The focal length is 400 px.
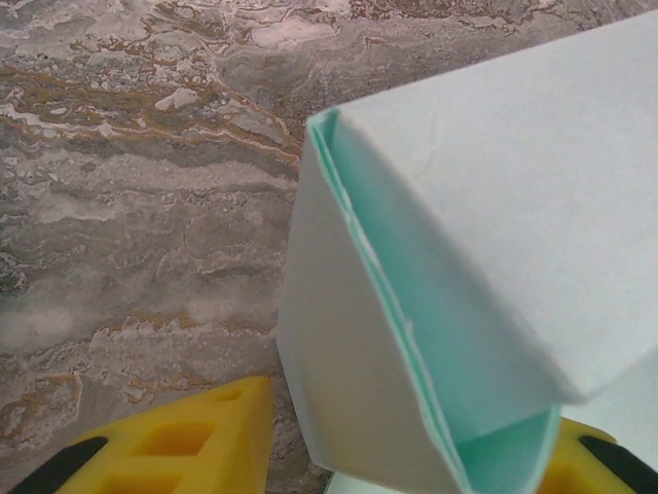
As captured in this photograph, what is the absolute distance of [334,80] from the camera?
179 mm

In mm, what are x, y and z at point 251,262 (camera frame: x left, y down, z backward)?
(29, 5, -142)

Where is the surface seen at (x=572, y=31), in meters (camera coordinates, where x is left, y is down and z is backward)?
(-0.138, -0.125, -0.231)

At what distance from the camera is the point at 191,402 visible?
0.251ft

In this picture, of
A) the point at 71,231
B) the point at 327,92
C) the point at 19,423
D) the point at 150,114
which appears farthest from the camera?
the point at 327,92

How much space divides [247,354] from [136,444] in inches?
2.70

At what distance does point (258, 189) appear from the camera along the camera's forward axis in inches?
6.00

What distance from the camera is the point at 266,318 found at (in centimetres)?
13.7

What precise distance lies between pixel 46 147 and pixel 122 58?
0.156 ft

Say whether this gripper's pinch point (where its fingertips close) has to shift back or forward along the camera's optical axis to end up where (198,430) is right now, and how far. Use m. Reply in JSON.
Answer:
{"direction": "back", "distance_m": 0.022}

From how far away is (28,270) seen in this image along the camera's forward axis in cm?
12.5

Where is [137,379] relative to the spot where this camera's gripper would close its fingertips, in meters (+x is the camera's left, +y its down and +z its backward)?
(0.061, 0.005, -0.029)

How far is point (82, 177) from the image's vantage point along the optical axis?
13.9cm

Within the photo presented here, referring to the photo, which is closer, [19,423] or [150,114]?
[19,423]

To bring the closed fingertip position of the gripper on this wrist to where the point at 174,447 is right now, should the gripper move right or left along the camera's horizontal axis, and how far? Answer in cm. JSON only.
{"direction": "left", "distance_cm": 3.0}

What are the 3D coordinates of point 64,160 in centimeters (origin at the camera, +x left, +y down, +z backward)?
(9.4, -3.1, -14.0)

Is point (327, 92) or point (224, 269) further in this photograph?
point (327, 92)

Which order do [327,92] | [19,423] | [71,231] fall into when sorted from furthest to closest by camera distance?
[327,92] > [71,231] > [19,423]

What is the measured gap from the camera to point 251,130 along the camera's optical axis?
16.1 cm

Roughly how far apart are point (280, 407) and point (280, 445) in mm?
11

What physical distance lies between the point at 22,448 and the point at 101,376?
25 mm

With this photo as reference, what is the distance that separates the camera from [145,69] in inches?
6.28

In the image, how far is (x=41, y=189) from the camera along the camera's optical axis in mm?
135

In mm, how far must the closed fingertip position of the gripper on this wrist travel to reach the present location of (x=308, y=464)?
46

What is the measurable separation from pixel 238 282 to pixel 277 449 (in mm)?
55

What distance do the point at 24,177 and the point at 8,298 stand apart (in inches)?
1.65

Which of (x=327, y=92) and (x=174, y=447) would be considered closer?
(x=174, y=447)
